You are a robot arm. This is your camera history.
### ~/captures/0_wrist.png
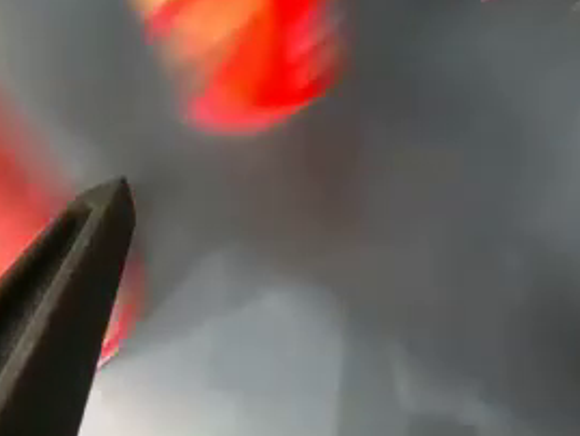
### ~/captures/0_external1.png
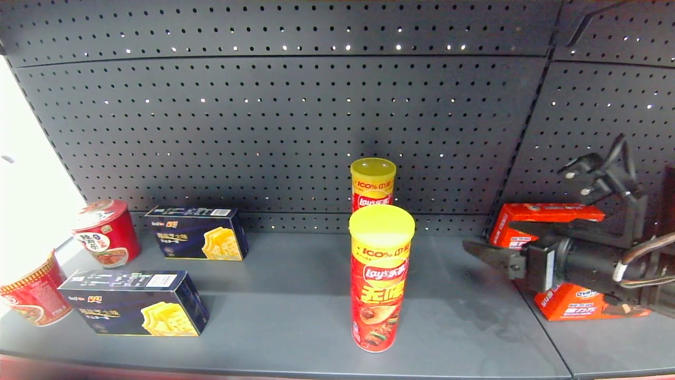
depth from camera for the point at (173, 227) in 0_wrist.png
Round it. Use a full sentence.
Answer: The point at (173, 227) in 0_wrist.png appears at a camera distance of 32 centimetres.
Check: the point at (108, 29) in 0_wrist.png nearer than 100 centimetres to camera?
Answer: Yes.
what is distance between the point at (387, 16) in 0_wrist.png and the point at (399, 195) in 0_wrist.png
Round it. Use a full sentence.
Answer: From the point at (387, 16) in 0_wrist.png to the point at (399, 195) in 0_wrist.png it is 11 centimetres.
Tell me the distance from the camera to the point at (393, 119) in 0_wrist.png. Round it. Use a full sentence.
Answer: The distance from the camera to the point at (393, 119) in 0_wrist.png is 34 centimetres.
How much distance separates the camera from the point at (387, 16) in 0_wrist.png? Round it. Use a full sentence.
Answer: The distance from the camera to the point at (387, 16) in 0_wrist.png is 37 centimetres.
